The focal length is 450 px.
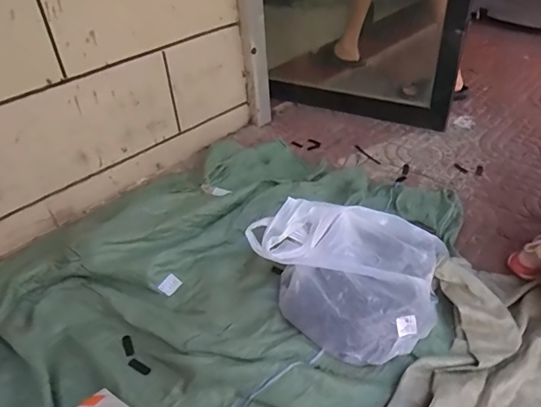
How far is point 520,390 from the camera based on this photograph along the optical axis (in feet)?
2.92

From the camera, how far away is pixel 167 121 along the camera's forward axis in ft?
4.86

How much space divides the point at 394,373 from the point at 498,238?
539 mm

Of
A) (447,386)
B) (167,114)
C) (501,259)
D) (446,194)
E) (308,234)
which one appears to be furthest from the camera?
(167,114)

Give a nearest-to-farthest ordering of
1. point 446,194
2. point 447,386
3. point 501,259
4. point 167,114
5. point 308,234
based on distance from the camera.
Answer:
point 447,386
point 308,234
point 501,259
point 446,194
point 167,114

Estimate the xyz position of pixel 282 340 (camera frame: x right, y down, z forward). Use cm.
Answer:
(2.7, 30.0, 98.0)

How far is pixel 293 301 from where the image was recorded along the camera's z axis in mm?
1020

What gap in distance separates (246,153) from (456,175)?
68.3 cm

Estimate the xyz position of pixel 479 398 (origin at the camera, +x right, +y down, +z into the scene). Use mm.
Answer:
(397, 369, 848)

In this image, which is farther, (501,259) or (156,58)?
(156,58)

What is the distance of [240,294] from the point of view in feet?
3.62

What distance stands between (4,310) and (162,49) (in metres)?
0.84

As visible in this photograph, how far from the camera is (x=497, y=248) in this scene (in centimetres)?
120.2

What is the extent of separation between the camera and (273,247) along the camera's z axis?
1031mm

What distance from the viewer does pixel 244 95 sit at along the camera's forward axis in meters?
1.68

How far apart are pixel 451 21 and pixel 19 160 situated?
126.0 cm

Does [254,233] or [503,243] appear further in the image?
[503,243]

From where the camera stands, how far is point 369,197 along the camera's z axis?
4.525 feet

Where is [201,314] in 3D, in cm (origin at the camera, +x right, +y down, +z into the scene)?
(-16.0, 25.8, 104.1)

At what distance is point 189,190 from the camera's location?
1.35m

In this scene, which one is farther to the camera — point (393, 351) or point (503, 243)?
point (503, 243)

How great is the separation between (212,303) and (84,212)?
20.12 inches

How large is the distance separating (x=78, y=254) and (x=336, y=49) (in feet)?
4.90
